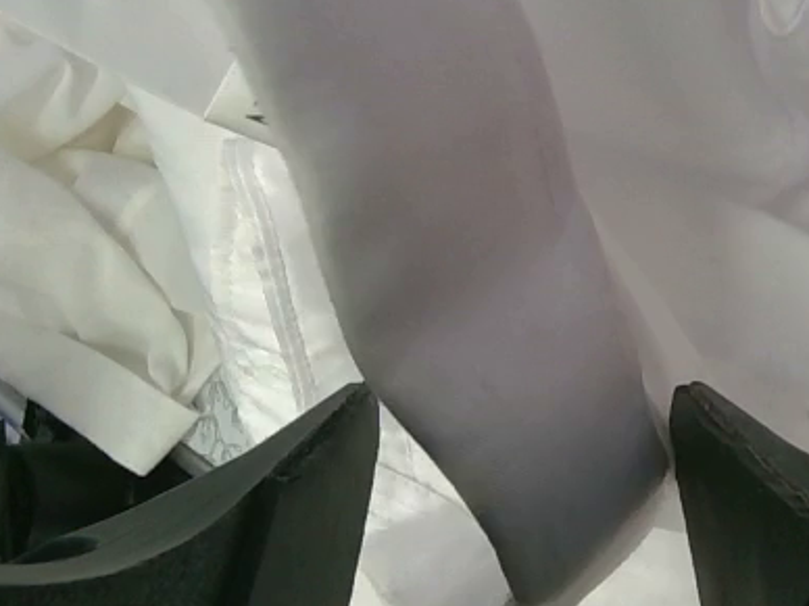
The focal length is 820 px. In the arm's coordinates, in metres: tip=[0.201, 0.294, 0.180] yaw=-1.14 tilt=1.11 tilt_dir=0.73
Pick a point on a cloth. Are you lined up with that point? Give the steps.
Cloth: pixel (9, 163)
Going straight down, the gripper lands at: (524, 404)
Gap right in the image ~ -0.351 m
Gap up in the image ~ 0.129 m
Image right, in the arm's axes = (cos(yaw), sin(yaw)) = (cos(-1.14), sin(-1.14)) = (0.418, -0.909)
Image up, in the arm's axes = (-sin(yaw), cos(yaw)) = (0.909, 0.418)
Move = gap right * image right + gap up * image up = -0.351 * (0.418, -0.909) + 0.129 * (0.909, 0.418) = (-0.029, 0.373) m
Goal = tip + move = (0.201, 0.294) + (-0.029, 0.373) = (0.172, 0.667) m
Length of the move = sqrt((-0.029)**2 + 0.373**2) = 0.374 m
Lined up (within 0.02 m)? 0.374 >= 0.02, so no
